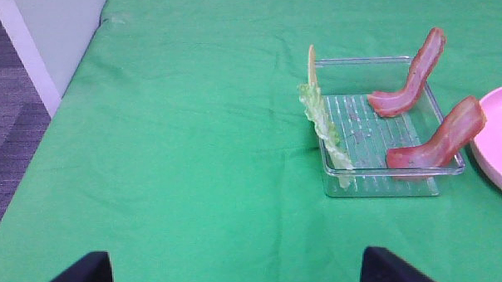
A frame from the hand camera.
Query: If the gripper moves 70 cm in the direction it points, is it still short of the pink plate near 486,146, or not?
Result: No.
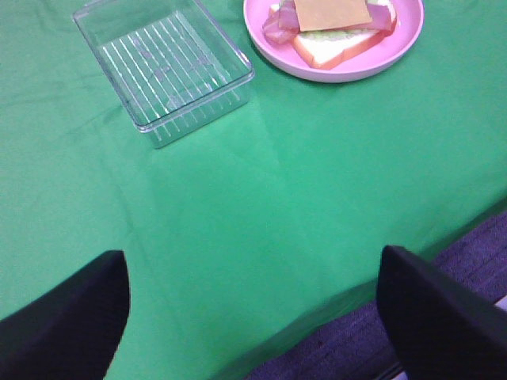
Query: If the gripper moves 60 cm in the direction it points, is it still short of the cheese slice near 318,15, or not?
Result: No.
